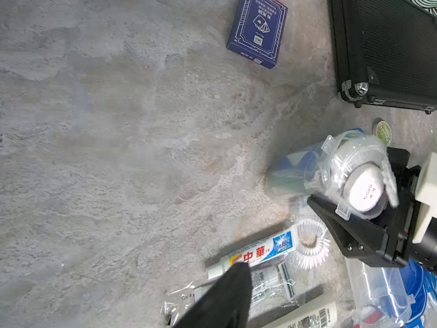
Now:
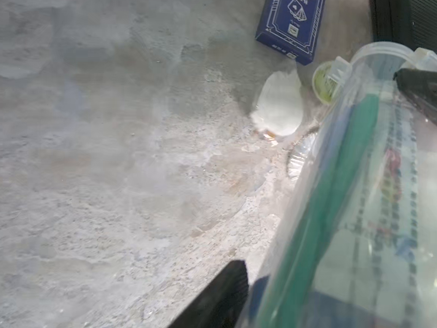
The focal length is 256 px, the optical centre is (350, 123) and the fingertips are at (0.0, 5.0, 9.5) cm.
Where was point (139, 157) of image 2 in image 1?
[132, 141]
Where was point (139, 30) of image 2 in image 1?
[131, 43]
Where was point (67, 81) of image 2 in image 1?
[76, 82]
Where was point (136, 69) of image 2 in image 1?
[129, 73]
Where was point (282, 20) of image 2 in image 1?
[249, 32]
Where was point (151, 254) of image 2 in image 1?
[142, 215]
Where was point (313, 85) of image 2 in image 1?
[278, 84]
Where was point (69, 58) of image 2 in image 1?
[77, 65]
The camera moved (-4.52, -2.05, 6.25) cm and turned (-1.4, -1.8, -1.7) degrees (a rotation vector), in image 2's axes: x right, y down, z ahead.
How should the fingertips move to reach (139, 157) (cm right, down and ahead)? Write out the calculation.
In image 1: (132, 141)
Lens distortion: small
Without the rotation = (132, 141) rotated by (1.4, 1.8, 1.7) degrees = (145, 128)
Parallax in y = 128 - 157 = -29 px
Pixels from centre = 128 - 123 = 5 px
Depth = (focal length * move down - pixels from centre * move ahead) / parallax = (256 * (-2.05) - 5 * 6.25) / (-29) = (-524.8 - 31.25) / (-29) = -556.05 / (-29) = 19.2 cm
Right of the camera ≈ -15.9 cm
Down from the camera ≈ 2.3 cm
From the fingertips = (right, down, depth) - fingertips = (-15.9, 2.3, 19.2) - (0.0, 5.0, 9.5) = (-15.9, -2.7, 9.7) cm
Between the fingers? no
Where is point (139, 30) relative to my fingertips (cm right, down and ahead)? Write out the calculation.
In image 1: (131, 43)
Lens distortion: small
Without the rotation = (131, 43) rotated by (1.4, 1.8, 1.7) degrees = (145, 32)
Parallax in x = 145 - 139 = 6 px, too small to triangulate
Depth ≈ 20.1 cm
Right of the camera ≈ -16.6 cm
Down from the camera ≈ -6.9 cm
From the fingertips = (right, down, depth) - fingertips = (-16.6, -6.9, 20.1) - (0.0, 5.0, 9.5) = (-16.6, -11.9, 10.6) cm
Between the fingers? no
